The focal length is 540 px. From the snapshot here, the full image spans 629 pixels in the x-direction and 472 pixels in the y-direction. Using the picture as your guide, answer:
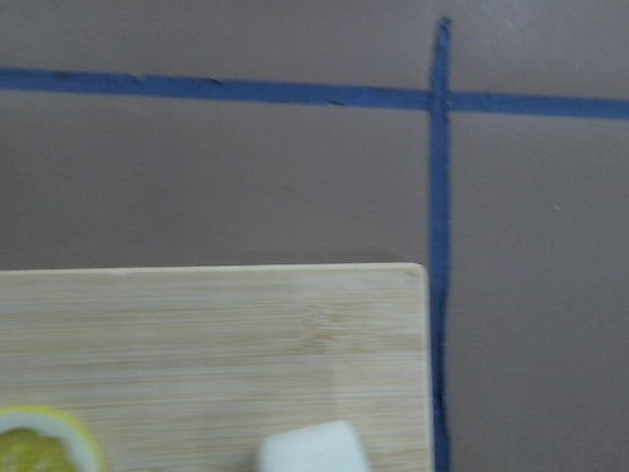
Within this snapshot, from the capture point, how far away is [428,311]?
9.19 inches

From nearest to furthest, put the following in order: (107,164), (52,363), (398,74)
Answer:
(52,363), (107,164), (398,74)

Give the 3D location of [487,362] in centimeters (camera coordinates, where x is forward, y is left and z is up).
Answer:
(23.4, -7.5, -5.5)

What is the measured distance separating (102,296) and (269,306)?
0.207ft

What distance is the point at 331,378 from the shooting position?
210 mm

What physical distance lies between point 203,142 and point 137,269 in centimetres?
6.3

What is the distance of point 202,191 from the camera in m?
0.23

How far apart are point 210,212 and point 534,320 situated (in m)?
0.15

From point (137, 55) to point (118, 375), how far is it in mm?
135

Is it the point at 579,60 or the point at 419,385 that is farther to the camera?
the point at 579,60

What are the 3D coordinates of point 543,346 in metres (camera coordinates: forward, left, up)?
(0.238, -0.101, -0.049)

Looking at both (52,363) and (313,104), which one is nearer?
(52,363)

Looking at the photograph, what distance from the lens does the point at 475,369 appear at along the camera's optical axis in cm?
23.3

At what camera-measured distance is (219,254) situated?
226mm

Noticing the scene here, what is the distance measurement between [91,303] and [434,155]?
157mm

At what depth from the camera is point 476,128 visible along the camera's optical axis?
249 millimetres

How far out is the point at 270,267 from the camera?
0.21 m

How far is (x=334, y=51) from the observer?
9.67 inches

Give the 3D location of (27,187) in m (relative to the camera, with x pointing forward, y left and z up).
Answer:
(0.222, 0.118, 0.020)

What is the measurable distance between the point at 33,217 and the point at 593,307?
24.6 cm

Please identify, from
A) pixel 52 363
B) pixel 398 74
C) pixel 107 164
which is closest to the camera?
pixel 52 363

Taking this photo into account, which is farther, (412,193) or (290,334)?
(412,193)

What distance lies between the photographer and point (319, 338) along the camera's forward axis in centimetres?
21.1
